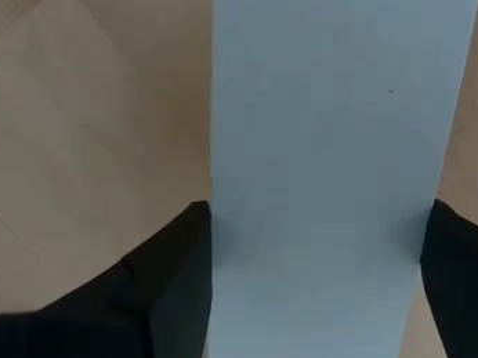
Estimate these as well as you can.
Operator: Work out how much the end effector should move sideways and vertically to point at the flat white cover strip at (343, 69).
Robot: 0 centimeters right, 4 centimeters up
